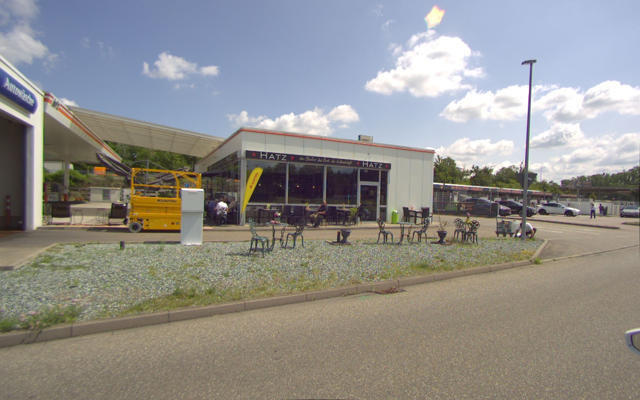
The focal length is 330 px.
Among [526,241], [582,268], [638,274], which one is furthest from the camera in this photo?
[526,241]

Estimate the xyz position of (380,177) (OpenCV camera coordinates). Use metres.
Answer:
(3.41, -1.41, 19.15)

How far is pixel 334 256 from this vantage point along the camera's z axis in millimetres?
7923

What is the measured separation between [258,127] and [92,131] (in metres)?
17.2

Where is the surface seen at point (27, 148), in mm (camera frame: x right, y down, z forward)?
(-9323, -1638, 10391)

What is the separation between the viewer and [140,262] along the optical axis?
21.1 feet

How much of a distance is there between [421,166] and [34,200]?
723 inches

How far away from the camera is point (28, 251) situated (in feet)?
22.8

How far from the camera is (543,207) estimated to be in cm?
4297

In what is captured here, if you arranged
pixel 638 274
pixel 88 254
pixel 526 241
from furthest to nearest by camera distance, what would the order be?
pixel 526 241 > pixel 638 274 > pixel 88 254

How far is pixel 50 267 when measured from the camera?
571 cm

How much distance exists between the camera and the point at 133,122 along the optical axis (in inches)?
795

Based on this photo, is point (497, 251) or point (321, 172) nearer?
point (497, 251)

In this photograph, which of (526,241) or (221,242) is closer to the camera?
(221,242)

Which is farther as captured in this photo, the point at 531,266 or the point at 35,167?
the point at 35,167

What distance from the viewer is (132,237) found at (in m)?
9.91

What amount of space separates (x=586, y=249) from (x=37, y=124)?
62.4 ft

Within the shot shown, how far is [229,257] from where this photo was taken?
725 centimetres

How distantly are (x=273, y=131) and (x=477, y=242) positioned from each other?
33.1 ft

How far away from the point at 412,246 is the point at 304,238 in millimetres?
3376

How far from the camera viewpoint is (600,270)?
8.03m

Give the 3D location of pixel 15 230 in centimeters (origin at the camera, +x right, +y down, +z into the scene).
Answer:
(-972, 85, 1038)

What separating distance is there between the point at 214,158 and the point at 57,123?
27.6 ft
